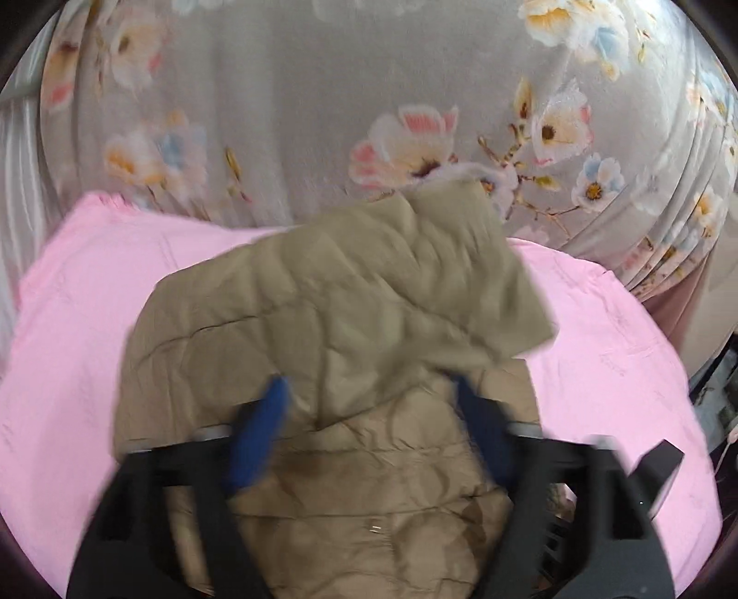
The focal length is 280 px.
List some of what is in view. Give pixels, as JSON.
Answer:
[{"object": "blurred sleeve panel", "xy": [438, 267]}, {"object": "pink sheet", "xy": [69, 323]}, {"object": "khaki quilted jacket", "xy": [323, 332]}]

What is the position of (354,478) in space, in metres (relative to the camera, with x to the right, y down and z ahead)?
(-0.013, 0.162, 0.220)

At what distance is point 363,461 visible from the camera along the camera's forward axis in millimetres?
237

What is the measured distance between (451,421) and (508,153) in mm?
473

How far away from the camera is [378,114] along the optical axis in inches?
15.23

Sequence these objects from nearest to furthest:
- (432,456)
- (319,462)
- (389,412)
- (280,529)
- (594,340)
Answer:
(280,529) < (319,462) < (432,456) < (389,412) < (594,340)

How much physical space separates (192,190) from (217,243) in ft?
0.433

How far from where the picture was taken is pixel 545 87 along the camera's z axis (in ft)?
1.051

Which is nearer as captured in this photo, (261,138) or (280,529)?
(280,529)

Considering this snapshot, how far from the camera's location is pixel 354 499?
203mm

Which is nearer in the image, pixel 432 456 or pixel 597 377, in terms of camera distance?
pixel 432 456

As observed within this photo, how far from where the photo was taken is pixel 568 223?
21.96 inches

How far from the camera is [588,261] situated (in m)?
0.612

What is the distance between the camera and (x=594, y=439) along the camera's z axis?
290 millimetres

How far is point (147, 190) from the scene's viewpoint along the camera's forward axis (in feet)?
1.432

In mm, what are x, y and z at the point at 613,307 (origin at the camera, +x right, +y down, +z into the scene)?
(673, 21, 566)

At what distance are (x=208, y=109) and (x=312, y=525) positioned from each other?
57.5 centimetres

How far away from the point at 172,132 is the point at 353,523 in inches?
24.33
